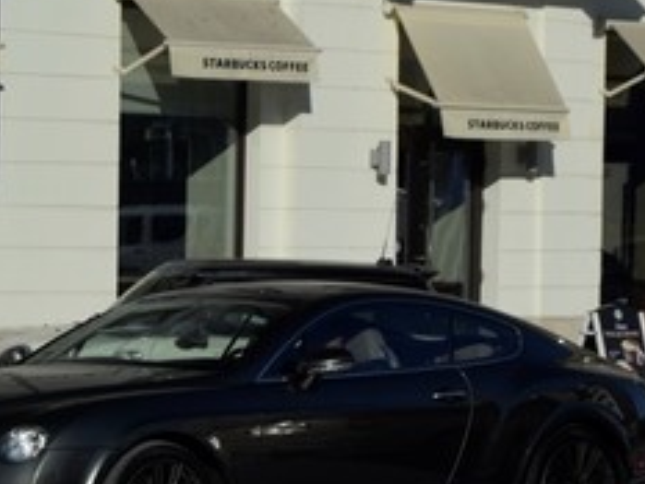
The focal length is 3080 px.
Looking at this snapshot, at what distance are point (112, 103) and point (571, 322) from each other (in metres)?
6.47

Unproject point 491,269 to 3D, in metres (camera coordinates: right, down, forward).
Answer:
(1.70, 0.28, 31.05)

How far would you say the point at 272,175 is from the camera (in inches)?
1134

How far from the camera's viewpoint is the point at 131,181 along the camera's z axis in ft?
91.9

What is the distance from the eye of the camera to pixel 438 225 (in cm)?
3079

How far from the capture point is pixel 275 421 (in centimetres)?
1454

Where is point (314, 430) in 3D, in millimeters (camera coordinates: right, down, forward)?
(-39, 900, 14715)

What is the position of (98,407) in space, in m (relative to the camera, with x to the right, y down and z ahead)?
(-1.02, 0.75, 13.92)

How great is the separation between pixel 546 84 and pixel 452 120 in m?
1.56

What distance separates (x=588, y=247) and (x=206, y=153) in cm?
506

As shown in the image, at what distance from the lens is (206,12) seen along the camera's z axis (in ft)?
90.9

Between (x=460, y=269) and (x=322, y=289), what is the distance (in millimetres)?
15370

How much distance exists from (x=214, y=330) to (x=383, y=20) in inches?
582

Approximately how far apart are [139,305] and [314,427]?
163 cm

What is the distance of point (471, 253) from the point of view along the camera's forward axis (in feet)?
102

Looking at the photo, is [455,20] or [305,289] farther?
[455,20]

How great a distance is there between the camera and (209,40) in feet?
89.4

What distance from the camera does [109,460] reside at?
545 inches

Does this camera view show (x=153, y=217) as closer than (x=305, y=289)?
No

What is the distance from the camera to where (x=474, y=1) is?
100 ft
